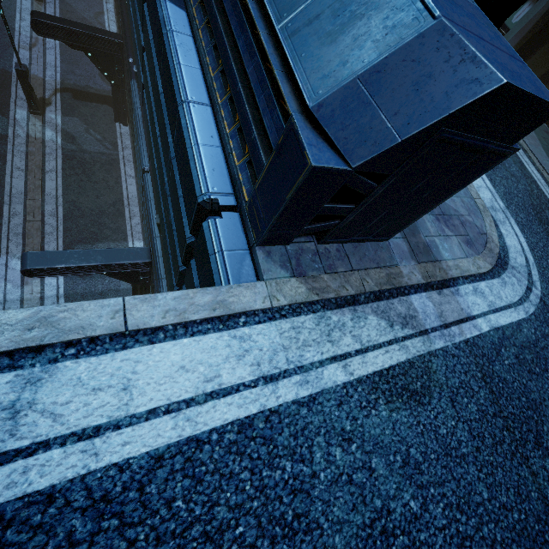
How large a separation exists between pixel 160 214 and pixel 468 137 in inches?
233

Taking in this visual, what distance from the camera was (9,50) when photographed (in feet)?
54.1

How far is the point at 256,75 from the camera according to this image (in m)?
2.64

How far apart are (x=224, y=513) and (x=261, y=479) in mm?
317

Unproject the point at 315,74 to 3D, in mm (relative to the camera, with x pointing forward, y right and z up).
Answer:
(2074, 308, 1514)

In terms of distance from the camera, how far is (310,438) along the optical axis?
231 cm

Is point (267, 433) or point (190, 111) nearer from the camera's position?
point (267, 433)

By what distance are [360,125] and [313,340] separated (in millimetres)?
1888

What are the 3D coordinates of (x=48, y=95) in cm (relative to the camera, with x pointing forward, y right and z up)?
(1630, -1342, 1062)

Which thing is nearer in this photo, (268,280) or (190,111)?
(268,280)

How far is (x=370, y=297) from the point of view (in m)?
3.29

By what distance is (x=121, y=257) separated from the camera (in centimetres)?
930

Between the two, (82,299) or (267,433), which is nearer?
(267,433)

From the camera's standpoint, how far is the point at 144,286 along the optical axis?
1146 centimetres

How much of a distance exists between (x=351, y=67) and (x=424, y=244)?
2.98 meters

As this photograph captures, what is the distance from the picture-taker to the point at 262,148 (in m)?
2.65

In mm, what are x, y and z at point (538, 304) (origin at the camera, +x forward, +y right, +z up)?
(4801, 4613, -518)

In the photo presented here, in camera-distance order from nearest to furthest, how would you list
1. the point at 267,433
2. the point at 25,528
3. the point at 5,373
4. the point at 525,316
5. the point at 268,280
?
the point at 25,528 < the point at 5,373 < the point at 267,433 < the point at 268,280 < the point at 525,316

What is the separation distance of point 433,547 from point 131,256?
993 centimetres

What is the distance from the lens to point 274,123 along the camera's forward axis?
243 centimetres

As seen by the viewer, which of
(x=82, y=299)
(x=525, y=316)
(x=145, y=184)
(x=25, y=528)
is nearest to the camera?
(x=25, y=528)

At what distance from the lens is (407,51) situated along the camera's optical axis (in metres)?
1.79

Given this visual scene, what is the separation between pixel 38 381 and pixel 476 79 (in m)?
3.41
